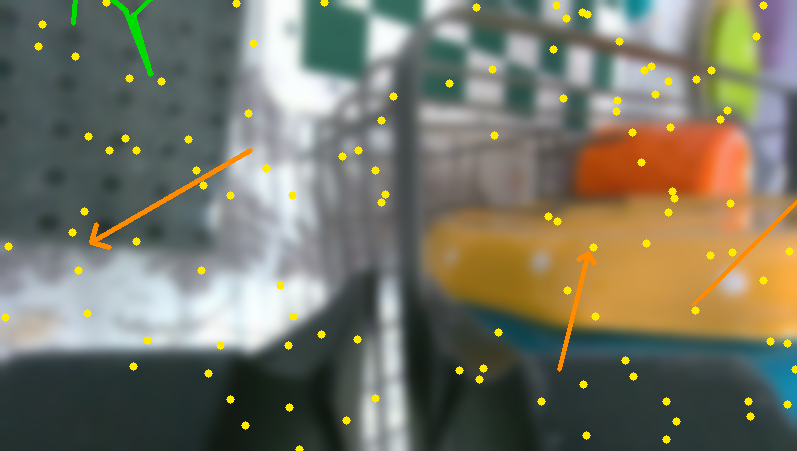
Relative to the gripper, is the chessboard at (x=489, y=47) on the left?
No.

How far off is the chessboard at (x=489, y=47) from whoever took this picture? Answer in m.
0.269 meters.

